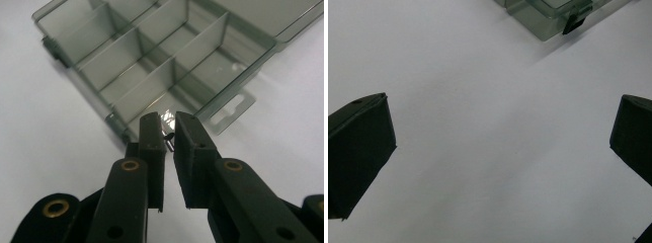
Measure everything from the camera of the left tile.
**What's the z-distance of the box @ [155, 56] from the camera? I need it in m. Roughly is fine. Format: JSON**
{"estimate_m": 0.20}

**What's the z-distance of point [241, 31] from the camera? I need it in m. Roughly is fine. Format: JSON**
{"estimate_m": 0.20}

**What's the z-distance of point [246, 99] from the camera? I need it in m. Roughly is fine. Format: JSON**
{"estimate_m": 0.17}

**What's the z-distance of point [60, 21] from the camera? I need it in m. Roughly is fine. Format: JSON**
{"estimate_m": 0.23}

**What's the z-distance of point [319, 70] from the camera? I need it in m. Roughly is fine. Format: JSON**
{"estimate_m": 0.21}

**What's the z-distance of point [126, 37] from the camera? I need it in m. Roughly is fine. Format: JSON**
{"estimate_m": 0.19}

